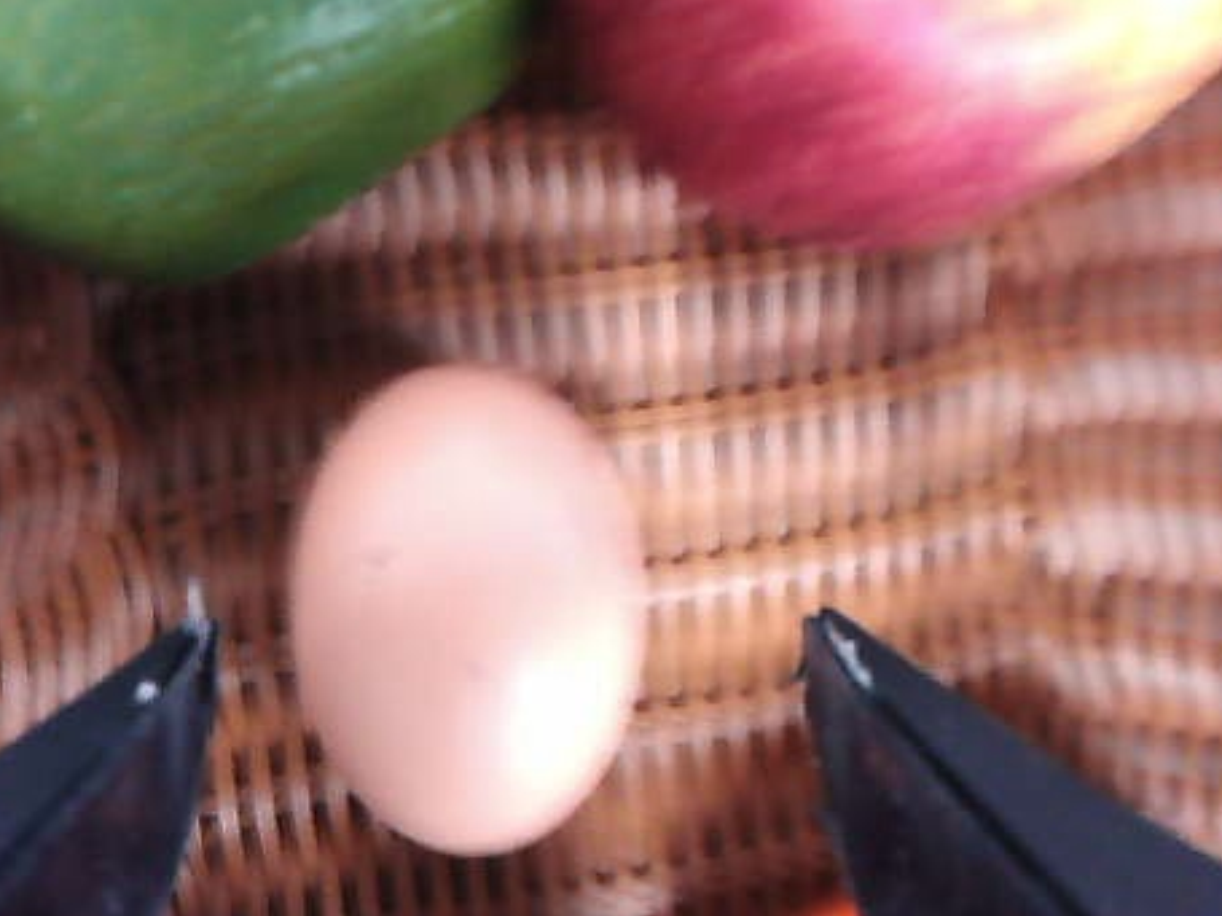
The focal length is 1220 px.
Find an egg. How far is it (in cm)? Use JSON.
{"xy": [468, 554], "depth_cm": 13.9}
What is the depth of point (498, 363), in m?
0.177
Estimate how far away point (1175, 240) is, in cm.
15.9
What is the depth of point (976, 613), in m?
0.184
